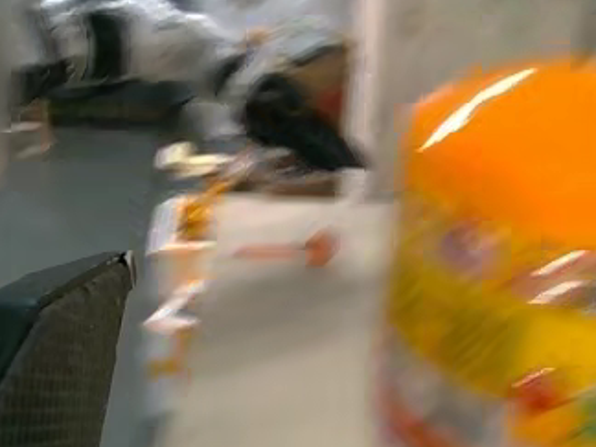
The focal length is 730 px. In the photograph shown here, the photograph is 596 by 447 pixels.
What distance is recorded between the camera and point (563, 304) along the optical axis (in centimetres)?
21.3

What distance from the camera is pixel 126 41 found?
49.0 centimetres

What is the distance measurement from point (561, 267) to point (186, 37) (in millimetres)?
372

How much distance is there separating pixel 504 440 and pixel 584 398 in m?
0.03

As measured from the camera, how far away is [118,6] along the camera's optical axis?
0.49 m

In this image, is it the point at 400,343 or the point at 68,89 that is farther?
the point at 68,89

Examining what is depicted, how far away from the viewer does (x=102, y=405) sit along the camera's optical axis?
0.09 meters

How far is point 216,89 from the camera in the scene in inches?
21.09

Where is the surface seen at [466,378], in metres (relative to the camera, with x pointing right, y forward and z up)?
(0.056, 0.237, -0.051)

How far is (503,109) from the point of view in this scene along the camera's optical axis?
0.24 meters

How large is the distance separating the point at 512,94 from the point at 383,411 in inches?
5.06

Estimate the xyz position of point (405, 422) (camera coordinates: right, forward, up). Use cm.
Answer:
(4.0, 26.5, -7.3)

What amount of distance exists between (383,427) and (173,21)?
1.117ft

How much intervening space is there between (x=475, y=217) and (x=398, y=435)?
95 mm

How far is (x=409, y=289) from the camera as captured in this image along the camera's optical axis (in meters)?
0.25

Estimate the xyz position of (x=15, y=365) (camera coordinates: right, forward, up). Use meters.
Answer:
(-0.026, 0.068, -0.013)

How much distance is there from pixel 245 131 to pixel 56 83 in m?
0.14

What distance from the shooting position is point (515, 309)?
221 mm

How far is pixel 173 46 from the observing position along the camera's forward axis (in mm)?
511
